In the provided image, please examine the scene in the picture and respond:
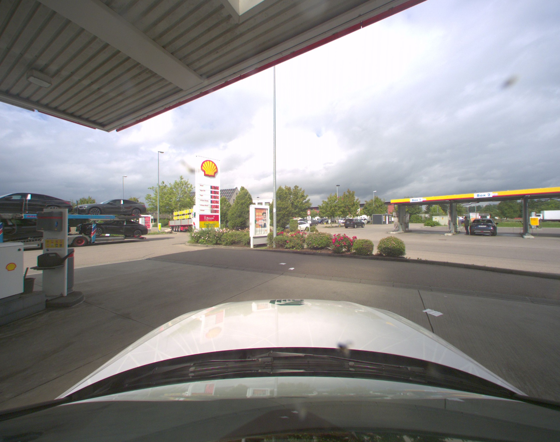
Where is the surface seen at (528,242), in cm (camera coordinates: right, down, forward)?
(1605, 147, 1376)

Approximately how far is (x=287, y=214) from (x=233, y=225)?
1066 centimetres

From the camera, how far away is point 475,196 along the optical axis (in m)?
18.0

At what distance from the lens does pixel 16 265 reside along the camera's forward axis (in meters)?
3.36

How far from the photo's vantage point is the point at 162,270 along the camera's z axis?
7234mm

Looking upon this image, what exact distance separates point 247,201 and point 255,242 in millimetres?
20742

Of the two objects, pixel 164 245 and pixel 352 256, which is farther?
pixel 164 245

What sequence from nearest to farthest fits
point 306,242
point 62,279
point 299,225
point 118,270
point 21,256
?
point 21,256 → point 62,279 → point 118,270 → point 306,242 → point 299,225

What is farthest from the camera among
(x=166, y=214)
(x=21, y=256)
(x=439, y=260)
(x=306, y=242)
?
(x=166, y=214)

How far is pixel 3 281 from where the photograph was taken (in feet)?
10.5

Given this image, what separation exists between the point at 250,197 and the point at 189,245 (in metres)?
19.5

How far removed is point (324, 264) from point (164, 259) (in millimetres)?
7038

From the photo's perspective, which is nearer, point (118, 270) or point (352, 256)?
point (118, 270)

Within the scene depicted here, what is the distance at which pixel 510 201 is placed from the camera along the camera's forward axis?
18.5 meters

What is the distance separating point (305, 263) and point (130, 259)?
814 cm

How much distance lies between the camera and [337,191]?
41.7 meters

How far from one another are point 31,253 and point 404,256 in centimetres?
1151

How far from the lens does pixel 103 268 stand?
7.63 meters

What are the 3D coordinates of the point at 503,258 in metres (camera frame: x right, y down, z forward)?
(9.49, 1.64, 9.05)

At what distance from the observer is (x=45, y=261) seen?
3959 mm

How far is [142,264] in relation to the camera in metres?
8.35

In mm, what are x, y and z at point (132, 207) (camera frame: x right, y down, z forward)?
(-13175, -1083, 18223)

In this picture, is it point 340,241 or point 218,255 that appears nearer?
point 340,241
